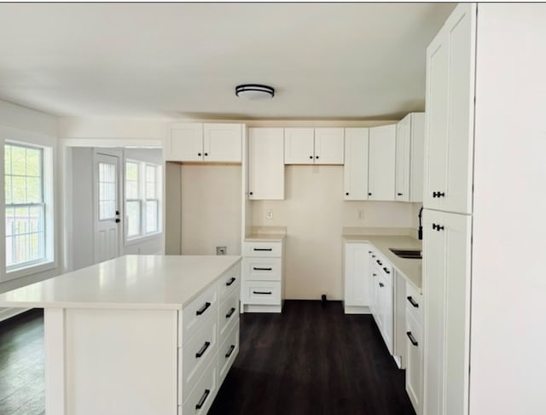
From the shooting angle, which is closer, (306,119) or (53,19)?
(53,19)

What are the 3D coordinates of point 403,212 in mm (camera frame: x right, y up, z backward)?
(1648, -59, -4543)

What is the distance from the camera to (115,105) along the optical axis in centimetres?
396

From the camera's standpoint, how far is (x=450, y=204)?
1.58m

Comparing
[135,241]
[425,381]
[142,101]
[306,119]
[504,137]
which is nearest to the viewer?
[504,137]

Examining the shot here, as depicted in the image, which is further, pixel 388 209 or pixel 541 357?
pixel 388 209

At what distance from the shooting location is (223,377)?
237 cm

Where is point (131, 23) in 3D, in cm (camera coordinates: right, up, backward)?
(-80, 104, -202)

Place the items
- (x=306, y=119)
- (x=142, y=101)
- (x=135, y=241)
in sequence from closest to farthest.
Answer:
(x=142, y=101), (x=306, y=119), (x=135, y=241)

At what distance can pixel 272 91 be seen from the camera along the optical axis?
10.5 feet

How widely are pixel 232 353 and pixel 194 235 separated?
240 centimetres

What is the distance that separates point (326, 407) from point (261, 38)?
2364 mm

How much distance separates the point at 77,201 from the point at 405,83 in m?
4.37

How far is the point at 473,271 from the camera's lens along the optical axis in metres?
1.40

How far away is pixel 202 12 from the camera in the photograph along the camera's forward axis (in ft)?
6.18

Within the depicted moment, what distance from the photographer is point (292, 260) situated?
4.69 m

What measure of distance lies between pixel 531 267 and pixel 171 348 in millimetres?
1549

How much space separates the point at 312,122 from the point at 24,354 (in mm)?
3799

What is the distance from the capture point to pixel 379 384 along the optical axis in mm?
2611

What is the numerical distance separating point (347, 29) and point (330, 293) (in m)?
3.37

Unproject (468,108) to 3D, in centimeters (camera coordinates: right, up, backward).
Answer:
(76, 38, -139)

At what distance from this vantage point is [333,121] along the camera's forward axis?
4.53 metres

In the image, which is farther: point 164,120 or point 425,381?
point 164,120
